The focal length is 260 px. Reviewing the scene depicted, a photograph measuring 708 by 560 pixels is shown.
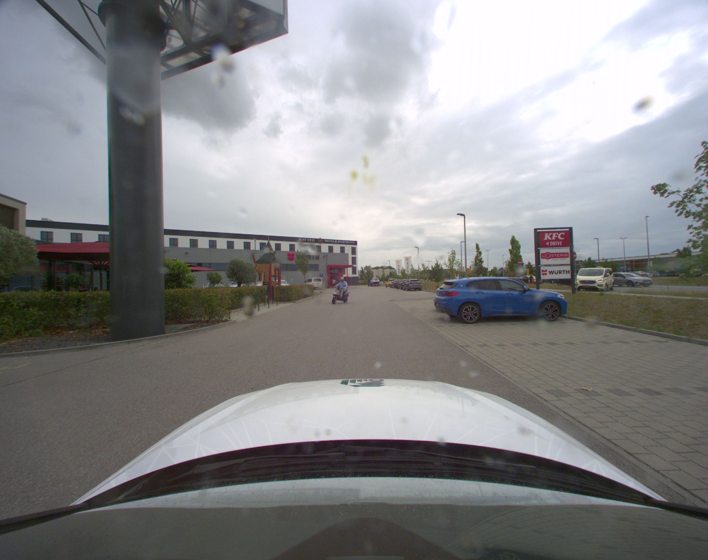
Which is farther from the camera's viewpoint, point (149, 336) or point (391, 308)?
point (391, 308)

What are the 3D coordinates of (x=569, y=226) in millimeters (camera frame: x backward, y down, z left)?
(-17610, -3426, -14021)

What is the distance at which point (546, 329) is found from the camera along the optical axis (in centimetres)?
738

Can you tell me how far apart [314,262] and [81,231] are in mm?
50149

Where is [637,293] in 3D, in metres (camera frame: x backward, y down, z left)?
(-17.64, 0.97, -18.52)

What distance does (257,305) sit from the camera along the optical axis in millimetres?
15733

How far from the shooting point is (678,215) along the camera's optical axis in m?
9.11

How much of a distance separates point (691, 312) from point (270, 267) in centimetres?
2436

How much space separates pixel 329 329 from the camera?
794 cm

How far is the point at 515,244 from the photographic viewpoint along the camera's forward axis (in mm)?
35580

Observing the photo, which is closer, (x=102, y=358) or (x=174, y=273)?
(x=102, y=358)

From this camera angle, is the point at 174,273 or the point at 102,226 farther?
the point at 102,226

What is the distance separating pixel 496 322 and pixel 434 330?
8.25ft

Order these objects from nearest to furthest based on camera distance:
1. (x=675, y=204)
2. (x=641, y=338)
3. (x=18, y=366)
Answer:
1. (x=18, y=366)
2. (x=641, y=338)
3. (x=675, y=204)

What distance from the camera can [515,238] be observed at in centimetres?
3530

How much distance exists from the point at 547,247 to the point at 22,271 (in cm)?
2451

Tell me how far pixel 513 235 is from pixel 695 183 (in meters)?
28.3

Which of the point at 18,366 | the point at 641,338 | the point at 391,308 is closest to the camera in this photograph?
the point at 18,366

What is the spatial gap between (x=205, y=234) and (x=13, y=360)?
2753 inches

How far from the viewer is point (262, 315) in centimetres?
1114

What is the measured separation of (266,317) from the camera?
10.7 metres

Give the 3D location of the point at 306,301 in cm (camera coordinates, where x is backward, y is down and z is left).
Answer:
(-1875, 162, 372)

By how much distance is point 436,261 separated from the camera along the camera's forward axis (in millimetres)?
42167
